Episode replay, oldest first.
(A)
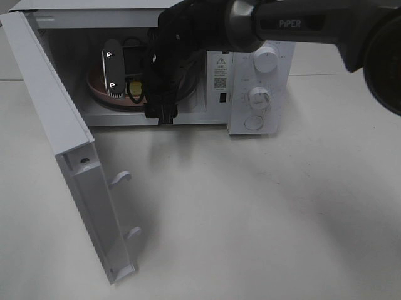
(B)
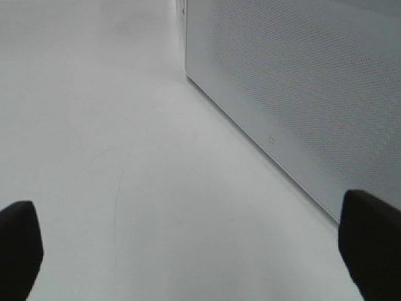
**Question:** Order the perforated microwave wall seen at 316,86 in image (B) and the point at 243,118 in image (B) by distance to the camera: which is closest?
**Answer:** the perforated microwave wall seen at 316,86 in image (B)

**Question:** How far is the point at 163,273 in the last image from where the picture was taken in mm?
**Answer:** approximately 369 mm

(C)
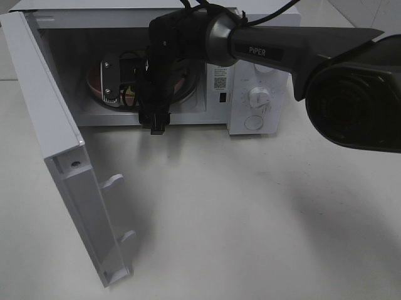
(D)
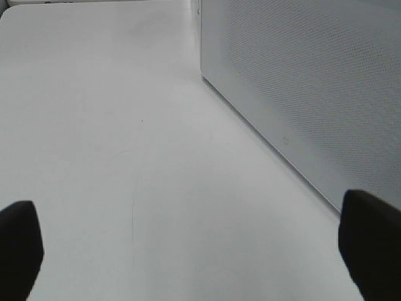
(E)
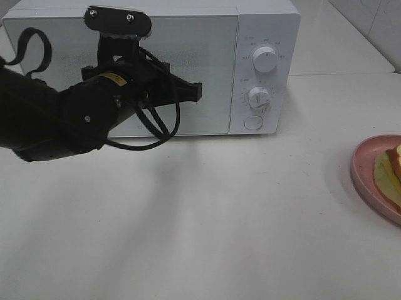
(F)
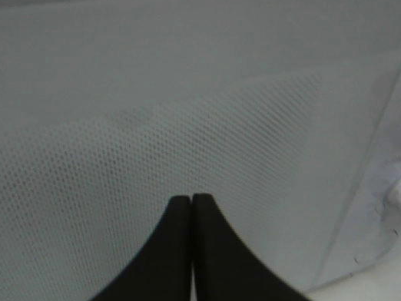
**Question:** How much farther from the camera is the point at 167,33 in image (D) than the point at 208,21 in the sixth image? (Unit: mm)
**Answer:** 495 mm

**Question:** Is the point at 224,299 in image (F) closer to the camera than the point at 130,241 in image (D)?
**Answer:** yes

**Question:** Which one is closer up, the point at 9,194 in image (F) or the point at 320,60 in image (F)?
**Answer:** the point at 9,194 in image (F)

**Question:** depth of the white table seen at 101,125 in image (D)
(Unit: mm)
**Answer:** approximately 496 mm

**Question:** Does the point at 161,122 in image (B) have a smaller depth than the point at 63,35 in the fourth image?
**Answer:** yes

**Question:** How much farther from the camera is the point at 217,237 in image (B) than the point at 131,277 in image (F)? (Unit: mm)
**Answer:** 319 mm

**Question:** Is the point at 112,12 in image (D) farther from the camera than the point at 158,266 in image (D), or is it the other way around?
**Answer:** the point at 112,12 in image (D)

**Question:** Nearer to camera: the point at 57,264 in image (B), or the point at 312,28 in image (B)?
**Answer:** the point at 312,28 in image (B)

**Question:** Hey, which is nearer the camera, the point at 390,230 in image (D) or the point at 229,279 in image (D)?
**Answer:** the point at 390,230 in image (D)

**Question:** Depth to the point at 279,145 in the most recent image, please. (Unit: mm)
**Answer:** approximately 192 mm

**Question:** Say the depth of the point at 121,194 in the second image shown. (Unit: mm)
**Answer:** approximately 424 mm

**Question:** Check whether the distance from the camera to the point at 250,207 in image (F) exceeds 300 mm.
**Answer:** no

